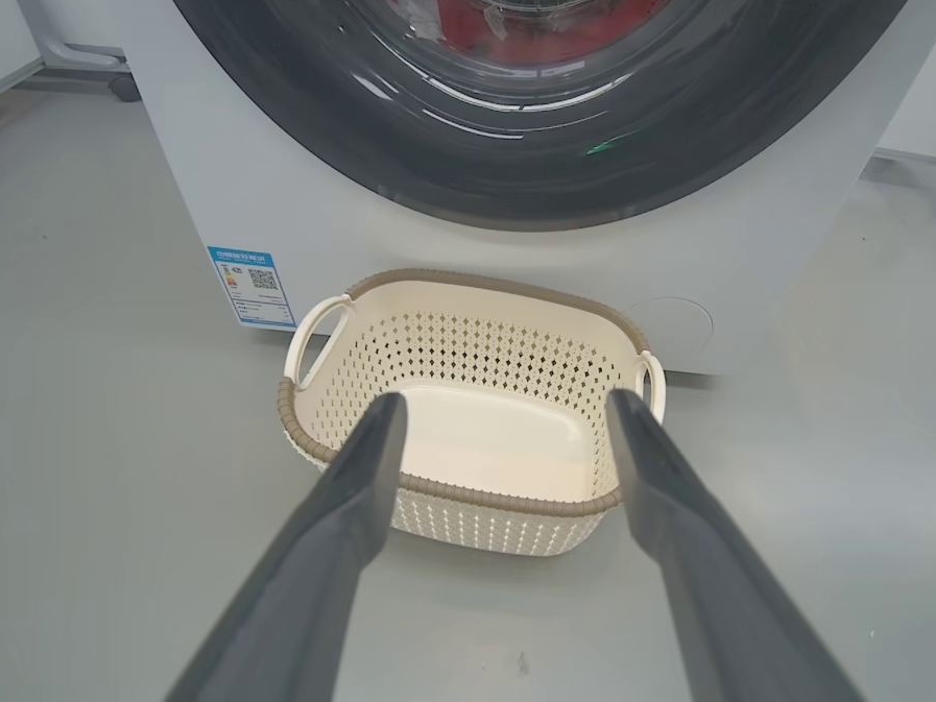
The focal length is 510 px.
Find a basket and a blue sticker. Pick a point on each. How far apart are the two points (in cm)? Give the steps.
Basket: pixel (479, 287), depth ≈ 43.7 cm
Blue sticker: pixel (252, 285), depth ≈ 46.7 cm
Gap across the image ≈ 21.2 cm
Depth gap = 46.7 - 43.7 = 3.0 cm
Distance = √(gap across the image² + depth gap²) = √(21.2² + 3.0²) = 21.4 cm
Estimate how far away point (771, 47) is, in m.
0.28
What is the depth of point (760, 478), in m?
0.50
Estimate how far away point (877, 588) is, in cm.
44.1
